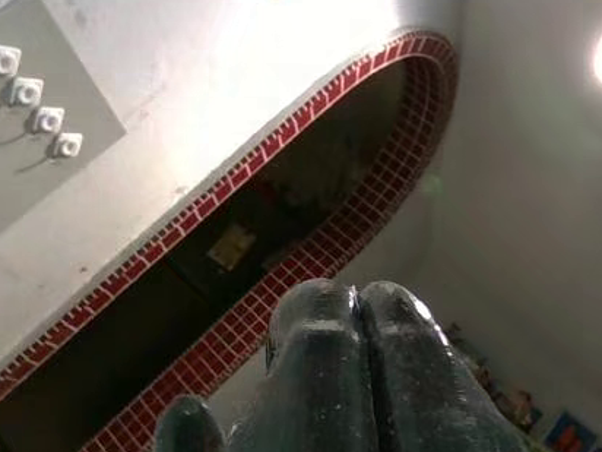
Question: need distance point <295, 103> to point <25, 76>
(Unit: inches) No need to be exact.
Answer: 25

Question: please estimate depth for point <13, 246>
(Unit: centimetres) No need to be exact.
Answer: 102

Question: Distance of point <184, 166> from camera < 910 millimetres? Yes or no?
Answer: No.

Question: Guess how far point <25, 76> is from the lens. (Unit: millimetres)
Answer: 854

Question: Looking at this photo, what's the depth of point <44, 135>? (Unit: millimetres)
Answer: 933

